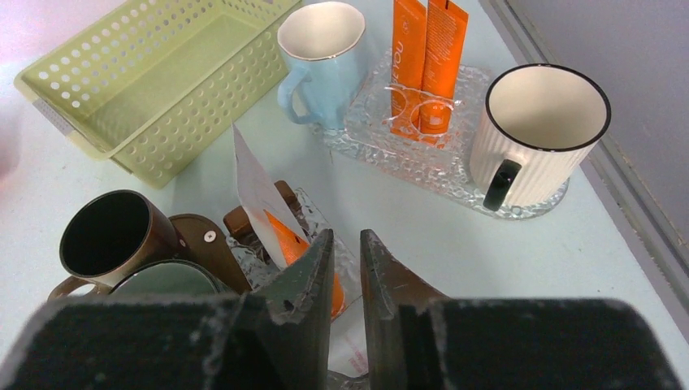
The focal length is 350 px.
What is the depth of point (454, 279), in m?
0.31
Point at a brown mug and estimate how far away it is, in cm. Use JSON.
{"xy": [120, 236], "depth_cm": 27.8}
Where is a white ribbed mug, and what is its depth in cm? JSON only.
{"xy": [546, 111], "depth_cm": 29.6}
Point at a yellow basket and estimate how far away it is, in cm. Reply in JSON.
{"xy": [145, 87], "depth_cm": 48.3}
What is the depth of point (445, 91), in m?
0.30
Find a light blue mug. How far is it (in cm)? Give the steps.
Position in the image: (322, 30)
Edges: (287, 65), (367, 64)
Span in pixels = sqrt((367 - 287)^2 + (65 - 64)^2) = 80 px
Real span ≈ 7.6 cm
Distance from the camera = focal length * real span / span in pixels = 350 * 7.6 / 80 = 33.2 cm
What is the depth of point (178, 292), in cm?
23.4
